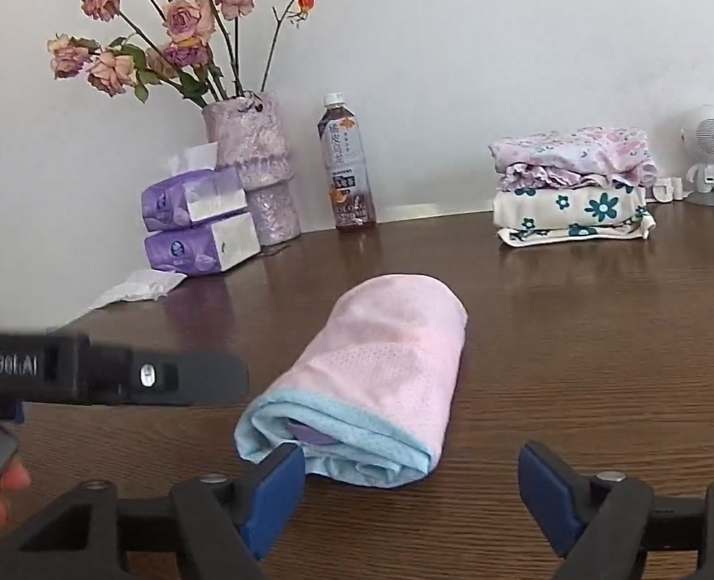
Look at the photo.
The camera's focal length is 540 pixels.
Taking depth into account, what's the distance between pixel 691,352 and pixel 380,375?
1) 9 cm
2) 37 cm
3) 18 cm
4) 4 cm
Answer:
3
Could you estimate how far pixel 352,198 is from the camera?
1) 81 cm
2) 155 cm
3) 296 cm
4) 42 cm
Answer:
1
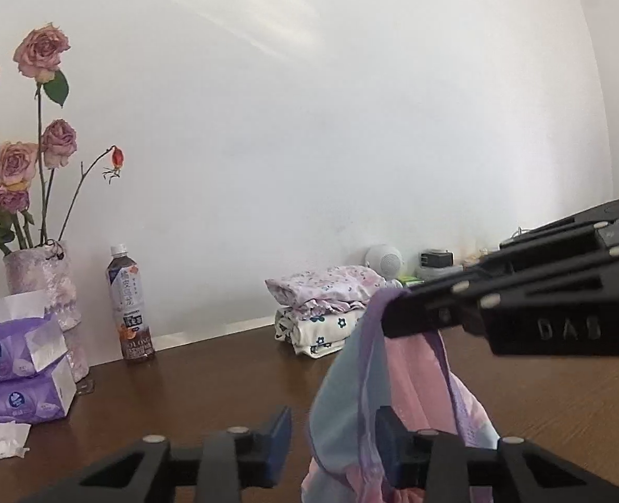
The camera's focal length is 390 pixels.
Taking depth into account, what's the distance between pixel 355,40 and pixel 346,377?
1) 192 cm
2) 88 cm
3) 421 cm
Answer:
2
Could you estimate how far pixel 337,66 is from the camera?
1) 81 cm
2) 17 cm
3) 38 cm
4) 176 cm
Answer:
1
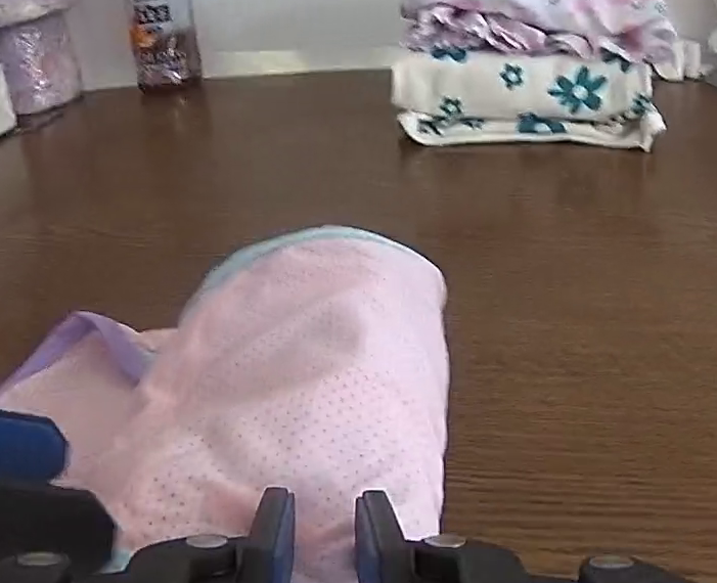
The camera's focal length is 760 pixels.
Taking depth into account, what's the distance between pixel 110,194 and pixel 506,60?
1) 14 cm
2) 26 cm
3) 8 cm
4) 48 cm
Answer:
2
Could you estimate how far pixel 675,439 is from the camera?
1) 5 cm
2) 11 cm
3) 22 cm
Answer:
3
